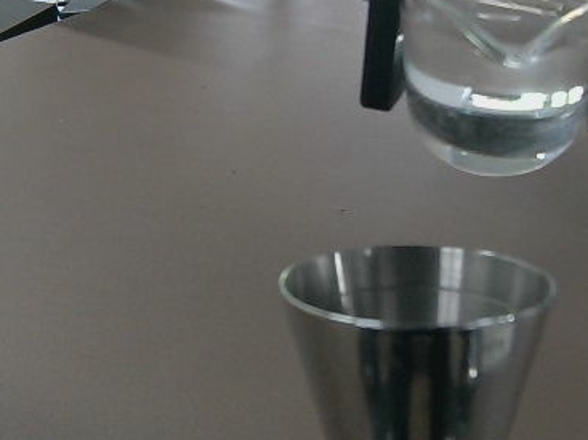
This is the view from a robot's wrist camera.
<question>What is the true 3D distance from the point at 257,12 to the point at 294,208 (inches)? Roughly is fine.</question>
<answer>19</answer>
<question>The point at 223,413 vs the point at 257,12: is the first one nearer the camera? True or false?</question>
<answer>true</answer>
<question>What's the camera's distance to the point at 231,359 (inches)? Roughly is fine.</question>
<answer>16</answer>
